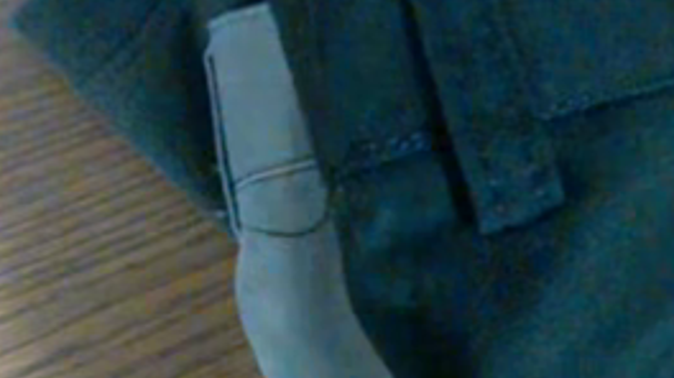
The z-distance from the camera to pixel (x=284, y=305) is 16.5 cm.
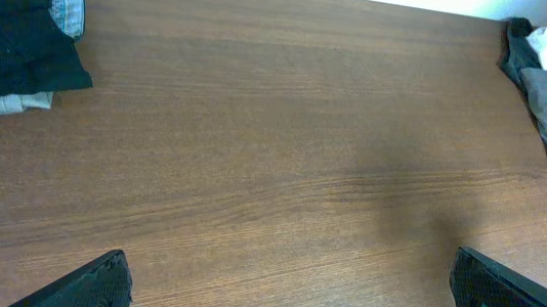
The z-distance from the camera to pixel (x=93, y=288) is 8.2 cm.
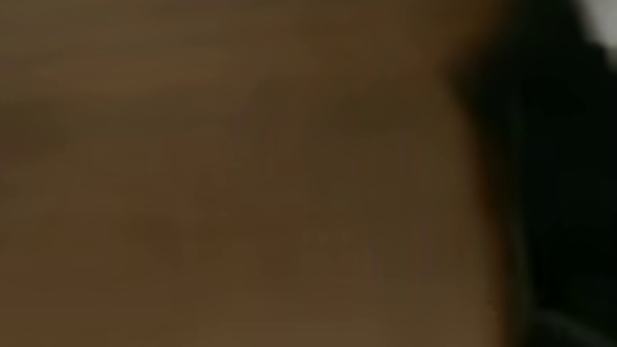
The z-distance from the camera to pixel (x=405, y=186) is 46.4 cm.
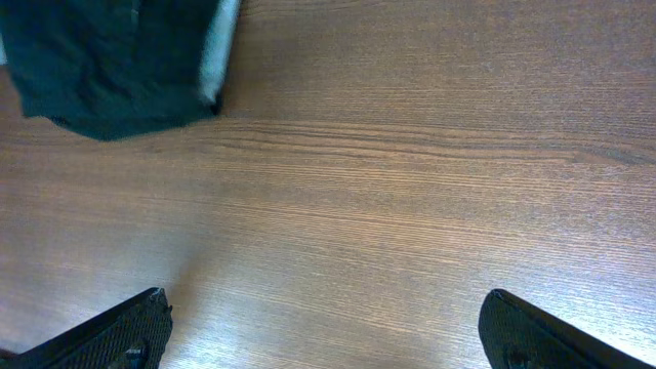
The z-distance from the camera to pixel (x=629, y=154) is 29.1 cm.
